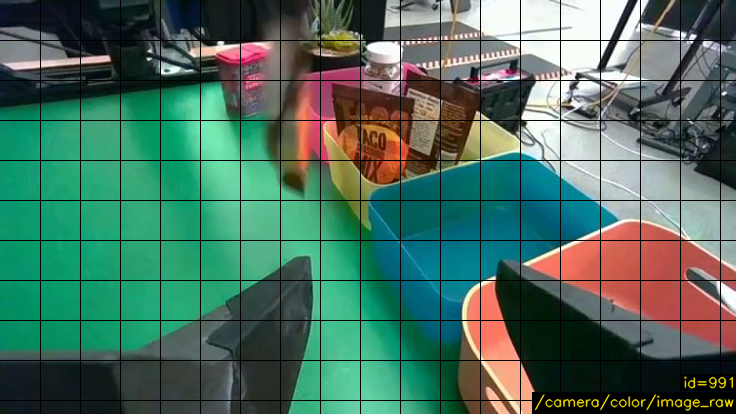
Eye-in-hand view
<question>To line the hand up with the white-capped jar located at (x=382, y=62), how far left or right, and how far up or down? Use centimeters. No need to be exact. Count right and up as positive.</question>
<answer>(+0, +6)</answer>
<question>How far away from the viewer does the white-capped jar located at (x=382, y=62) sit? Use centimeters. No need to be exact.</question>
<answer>46</answer>
